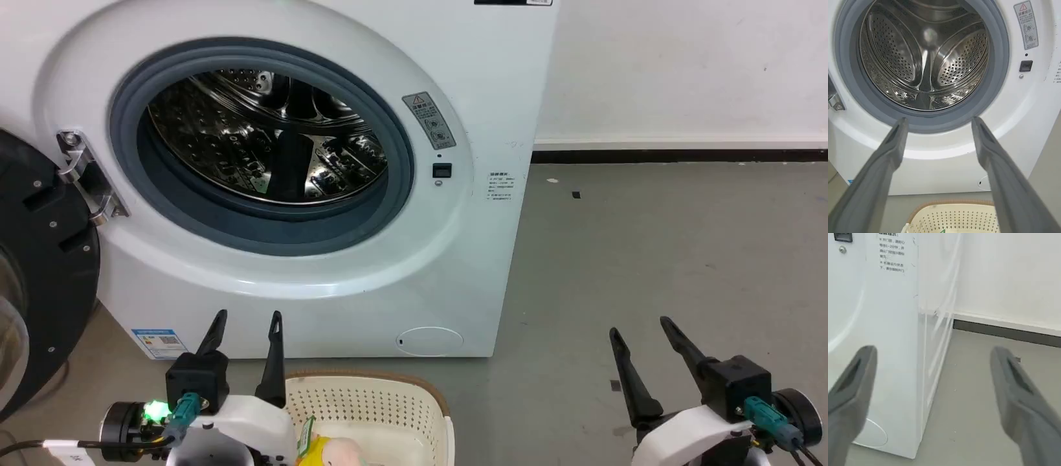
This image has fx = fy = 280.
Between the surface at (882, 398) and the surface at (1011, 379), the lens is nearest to the surface at (1011, 379).
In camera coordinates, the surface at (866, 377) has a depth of 9.6 centimetres.
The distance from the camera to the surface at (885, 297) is 35.2 centimetres.
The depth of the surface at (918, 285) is 33.7 centimetres.
